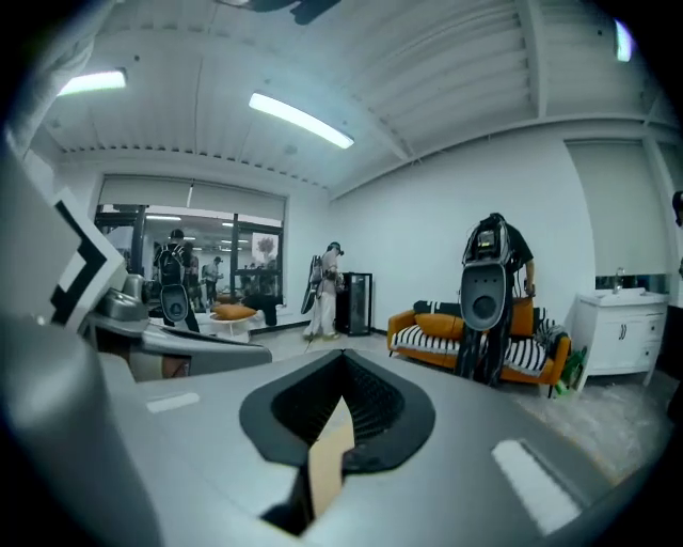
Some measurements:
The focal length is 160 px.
The spot at (385, 129) appears at a camera distance of 1.6 m.
The spot at (235, 152) appears at a camera distance of 1.9 m.
The spot at (251, 285) appears at a camera distance of 2.7 m.
The spot at (252, 268) appears at a camera distance of 2.7 m.
The spot at (388, 250) appears at a camera distance of 2.4 m.
The spot at (338, 335) appears at a camera distance of 2.4 m.
The spot at (380, 176) appears at a camera distance of 2.5 m.
Straight-line distance, the spot at (385, 129) to the spot at (380, 176): 1.0 m.
